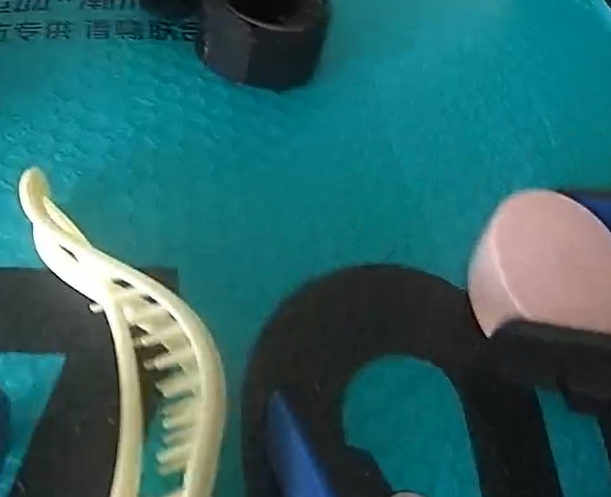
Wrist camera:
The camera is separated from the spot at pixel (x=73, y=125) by 0.16m.
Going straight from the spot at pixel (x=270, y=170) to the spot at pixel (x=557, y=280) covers 0.09m.
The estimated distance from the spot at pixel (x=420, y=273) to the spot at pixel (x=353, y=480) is 0.08m.
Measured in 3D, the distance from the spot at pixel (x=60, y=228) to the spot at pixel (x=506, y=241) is 0.12m.
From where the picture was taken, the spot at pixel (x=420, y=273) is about 0.16m away.
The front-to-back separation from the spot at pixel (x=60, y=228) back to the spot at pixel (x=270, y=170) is 0.04m.
